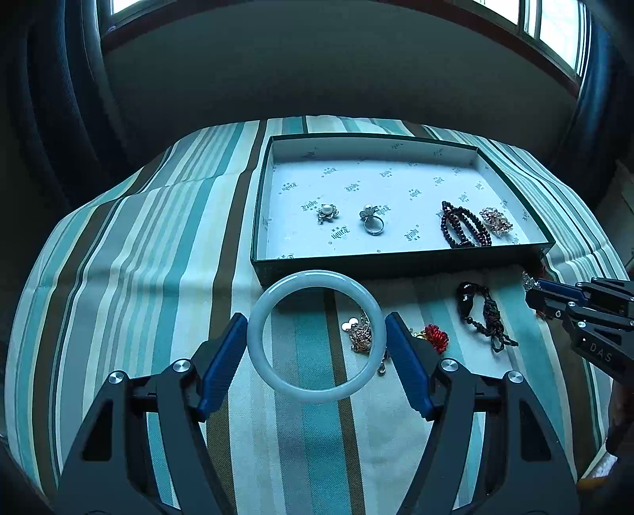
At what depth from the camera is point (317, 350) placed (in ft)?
0.53

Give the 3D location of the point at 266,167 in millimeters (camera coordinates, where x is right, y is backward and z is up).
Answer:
(-56, -254, 99)

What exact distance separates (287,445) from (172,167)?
43.7 cm

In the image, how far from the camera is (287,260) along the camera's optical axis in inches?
6.48

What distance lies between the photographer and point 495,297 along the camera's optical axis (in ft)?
0.60

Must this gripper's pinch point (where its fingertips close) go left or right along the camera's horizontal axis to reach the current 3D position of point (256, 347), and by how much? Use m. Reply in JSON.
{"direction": "left", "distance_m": 0.028}

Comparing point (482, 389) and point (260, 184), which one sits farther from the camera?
point (260, 184)

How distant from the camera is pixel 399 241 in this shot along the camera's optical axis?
222mm

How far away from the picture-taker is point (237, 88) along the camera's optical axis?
0.56 m

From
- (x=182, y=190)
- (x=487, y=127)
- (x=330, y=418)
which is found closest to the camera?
(x=330, y=418)

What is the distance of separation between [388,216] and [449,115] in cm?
73.2

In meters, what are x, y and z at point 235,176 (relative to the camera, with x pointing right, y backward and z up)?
(-0.106, -0.293, 0.105)

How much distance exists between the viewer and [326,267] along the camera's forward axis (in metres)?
0.17

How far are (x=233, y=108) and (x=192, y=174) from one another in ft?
1.40

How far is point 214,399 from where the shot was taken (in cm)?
6.9

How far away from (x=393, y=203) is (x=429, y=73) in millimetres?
649

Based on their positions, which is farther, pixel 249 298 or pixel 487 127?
pixel 487 127

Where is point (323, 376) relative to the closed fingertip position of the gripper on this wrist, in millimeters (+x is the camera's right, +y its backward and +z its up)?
(5, -19, -45)

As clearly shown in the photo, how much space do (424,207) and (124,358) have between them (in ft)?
1.10

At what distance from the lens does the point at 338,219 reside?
23.9 centimetres

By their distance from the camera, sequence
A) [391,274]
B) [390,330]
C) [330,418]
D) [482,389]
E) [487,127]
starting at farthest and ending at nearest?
[487,127], [391,274], [330,418], [390,330], [482,389]

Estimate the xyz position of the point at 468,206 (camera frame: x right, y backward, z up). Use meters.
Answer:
(0.190, -0.259, 0.063)

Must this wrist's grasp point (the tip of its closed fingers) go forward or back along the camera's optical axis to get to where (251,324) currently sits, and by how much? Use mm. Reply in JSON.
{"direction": "back", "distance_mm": 21}

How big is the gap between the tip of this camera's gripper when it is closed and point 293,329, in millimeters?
47

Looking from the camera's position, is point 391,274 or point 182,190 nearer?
point 391,274

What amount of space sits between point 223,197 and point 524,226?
387 mm

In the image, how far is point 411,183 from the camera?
282 millimetres
